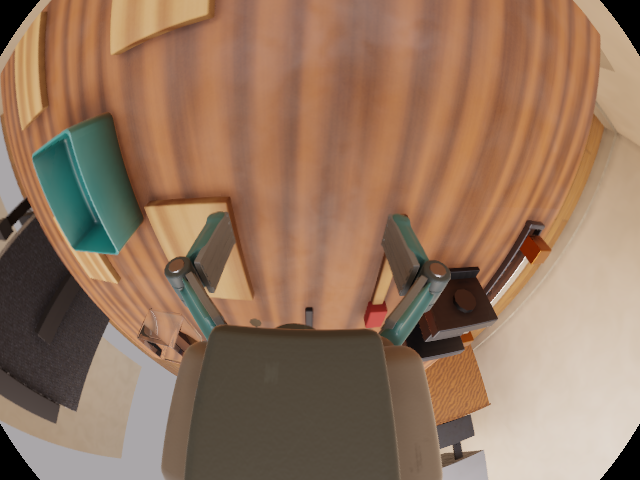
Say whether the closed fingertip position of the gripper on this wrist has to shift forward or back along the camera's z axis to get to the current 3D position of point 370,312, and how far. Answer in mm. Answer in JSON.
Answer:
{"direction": "forward", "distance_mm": 112}

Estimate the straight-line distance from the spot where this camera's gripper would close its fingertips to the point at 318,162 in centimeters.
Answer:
5.3

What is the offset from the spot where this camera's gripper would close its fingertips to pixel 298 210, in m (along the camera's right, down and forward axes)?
(-0.010, -0.016, 0.045)

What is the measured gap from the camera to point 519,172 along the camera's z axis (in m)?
0.15

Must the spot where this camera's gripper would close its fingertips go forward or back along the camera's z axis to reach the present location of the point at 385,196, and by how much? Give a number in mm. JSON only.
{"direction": "forward", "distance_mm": 38}

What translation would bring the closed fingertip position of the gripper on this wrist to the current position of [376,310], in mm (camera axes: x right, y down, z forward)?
(74, 91, 112)

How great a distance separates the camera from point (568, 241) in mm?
1052

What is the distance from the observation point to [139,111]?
0.373 feet

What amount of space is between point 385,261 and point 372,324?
104 millimetres

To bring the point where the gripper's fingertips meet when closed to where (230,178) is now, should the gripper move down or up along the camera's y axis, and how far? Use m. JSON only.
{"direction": "up", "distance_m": 0.040}

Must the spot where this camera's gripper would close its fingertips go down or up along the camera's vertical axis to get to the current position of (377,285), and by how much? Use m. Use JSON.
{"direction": "down", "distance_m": 0.058}

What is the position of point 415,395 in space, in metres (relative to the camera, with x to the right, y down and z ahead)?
(0.024, 0.038, 0.042)

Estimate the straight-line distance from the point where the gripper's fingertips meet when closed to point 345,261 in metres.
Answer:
0.10

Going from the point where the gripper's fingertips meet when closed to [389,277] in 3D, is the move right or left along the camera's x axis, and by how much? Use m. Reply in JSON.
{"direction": "right", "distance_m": 0.080}

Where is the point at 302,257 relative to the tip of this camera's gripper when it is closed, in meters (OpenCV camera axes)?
(-0.010, 0.025, 0.080)

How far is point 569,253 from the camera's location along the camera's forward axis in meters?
1.06

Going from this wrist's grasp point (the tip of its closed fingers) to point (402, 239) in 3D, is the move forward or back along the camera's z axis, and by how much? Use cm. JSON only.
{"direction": "back", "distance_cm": 2.5}

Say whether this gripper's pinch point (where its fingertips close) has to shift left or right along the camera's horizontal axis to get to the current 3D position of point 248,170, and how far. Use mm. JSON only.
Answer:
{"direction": "left", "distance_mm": 47}
